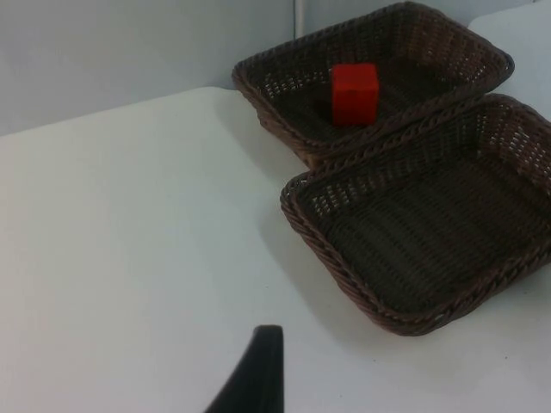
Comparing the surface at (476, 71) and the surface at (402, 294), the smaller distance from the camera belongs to the surface at (402, 294).
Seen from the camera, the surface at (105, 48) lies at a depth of 0.626 m.
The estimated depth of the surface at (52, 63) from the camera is 0.615 m.
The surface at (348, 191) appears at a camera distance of 0.536 m.
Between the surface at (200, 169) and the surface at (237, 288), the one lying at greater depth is the surface at (200, 169).
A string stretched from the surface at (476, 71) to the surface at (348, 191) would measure 0.246 m.
